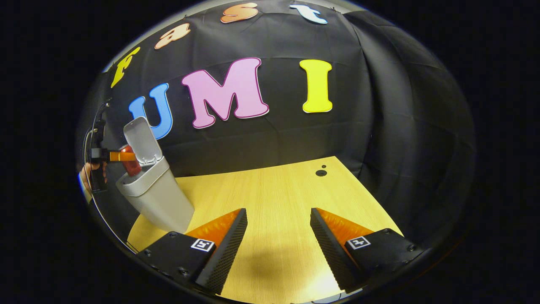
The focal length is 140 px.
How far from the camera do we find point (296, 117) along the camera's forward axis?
555 millimetres

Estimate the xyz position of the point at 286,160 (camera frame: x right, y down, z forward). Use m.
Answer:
(0.077, 0.025, 0.688)

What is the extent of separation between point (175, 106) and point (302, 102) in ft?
1.870

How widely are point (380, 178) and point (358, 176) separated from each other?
0.645ft

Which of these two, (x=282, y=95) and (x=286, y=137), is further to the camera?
(x=286, y=137)

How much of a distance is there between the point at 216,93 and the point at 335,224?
582 mm

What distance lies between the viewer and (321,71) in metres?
0.434

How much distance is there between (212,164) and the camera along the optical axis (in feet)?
2.208

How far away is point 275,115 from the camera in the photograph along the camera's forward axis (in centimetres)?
54.6

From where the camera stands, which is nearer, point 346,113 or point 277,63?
point 277,63

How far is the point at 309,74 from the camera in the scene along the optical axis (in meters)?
0.443

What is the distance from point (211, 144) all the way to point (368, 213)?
71.6 centimetres

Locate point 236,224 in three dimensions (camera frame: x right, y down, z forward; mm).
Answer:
(-31, 71, 106)

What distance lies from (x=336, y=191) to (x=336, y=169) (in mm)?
165

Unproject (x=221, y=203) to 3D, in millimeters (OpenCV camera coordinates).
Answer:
(-201, 219, 487)

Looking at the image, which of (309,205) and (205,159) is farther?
(205,159)

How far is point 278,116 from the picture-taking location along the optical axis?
0.549m

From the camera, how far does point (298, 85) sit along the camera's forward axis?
0.471m

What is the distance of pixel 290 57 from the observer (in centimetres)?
39.8

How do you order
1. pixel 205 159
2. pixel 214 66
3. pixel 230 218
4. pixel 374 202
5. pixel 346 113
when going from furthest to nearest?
pixel 205 159
pixel 346 113
pixel 214 66
pixel 374 202
pixel 230 218

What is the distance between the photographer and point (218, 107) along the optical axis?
50.0cm

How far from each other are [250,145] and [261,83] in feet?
1.032

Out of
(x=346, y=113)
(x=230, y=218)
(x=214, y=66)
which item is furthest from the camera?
(x=346, y=113)
